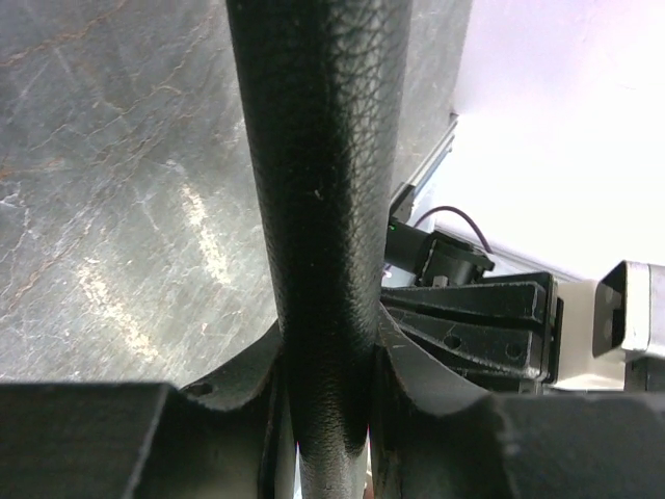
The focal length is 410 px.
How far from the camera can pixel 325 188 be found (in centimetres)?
6.4

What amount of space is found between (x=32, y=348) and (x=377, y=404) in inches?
6.91

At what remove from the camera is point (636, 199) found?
668mm

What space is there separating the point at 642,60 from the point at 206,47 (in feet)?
1.983

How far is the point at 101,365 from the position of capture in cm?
22.6

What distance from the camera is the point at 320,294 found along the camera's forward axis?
0.251 feet

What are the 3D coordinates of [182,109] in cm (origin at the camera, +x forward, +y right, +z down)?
(20.9, -8.0, -7.3)

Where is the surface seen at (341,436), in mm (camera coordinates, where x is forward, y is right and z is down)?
(104, 1, 47)

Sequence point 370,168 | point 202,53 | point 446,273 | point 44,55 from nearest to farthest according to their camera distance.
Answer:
point 370,168 → point 44,55 → point 202,53 → point 446,273

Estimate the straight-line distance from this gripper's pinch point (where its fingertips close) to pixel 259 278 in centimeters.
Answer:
20.6

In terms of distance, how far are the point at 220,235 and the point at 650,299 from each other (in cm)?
24.1

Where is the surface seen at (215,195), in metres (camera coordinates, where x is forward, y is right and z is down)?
(0.257, -0.078, -0.035)

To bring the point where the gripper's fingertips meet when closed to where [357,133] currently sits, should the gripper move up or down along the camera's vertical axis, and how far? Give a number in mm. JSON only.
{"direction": "up", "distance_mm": 36}

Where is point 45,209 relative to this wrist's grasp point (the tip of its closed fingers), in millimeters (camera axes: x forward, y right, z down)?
(18, -120, -36)

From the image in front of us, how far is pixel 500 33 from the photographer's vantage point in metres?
0.602

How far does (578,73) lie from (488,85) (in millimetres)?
129

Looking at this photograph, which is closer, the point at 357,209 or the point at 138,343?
the point at 357,209

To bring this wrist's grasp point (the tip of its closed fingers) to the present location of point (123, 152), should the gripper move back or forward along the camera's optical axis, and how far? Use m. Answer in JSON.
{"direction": "forward", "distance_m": 0.039}

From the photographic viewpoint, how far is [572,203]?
73.6cm

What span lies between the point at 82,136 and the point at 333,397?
153mm

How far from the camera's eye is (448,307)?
0.235 metres

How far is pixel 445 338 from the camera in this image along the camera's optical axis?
228 mm

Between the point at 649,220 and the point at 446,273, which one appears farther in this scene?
the point at 649,220

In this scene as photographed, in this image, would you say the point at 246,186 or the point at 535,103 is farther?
the point at 535,103

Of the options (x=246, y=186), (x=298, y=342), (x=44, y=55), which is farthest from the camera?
(x=246, y=186)

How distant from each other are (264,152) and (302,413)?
67 mm

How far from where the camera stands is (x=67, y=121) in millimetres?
162
